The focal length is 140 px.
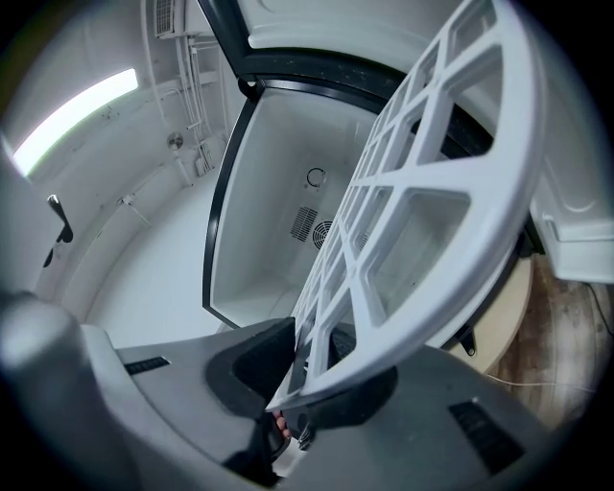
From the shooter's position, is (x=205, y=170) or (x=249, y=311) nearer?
(x=249, y=311)

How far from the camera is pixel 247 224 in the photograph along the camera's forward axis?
250 millimetres

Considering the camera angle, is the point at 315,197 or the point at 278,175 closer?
the point at 278,175

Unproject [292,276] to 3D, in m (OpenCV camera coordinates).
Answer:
(-0.040, 0.091, 0.424)

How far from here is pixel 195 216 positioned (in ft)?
4.635

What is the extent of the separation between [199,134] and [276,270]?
2199mm

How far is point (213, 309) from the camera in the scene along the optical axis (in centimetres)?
25.2

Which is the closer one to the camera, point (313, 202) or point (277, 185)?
point (277, 185)

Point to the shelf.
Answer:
[421,211]

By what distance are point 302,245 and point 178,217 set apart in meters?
1.810

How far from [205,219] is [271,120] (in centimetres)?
165.6

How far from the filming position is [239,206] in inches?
7.97

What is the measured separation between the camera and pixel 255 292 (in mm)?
336

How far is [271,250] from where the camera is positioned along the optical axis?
1.377 ft

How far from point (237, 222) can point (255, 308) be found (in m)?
0.195

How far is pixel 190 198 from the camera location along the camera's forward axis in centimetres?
151.6

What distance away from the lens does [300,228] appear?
38.3cm

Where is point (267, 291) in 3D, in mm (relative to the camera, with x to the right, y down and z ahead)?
(-99, 116, 358)
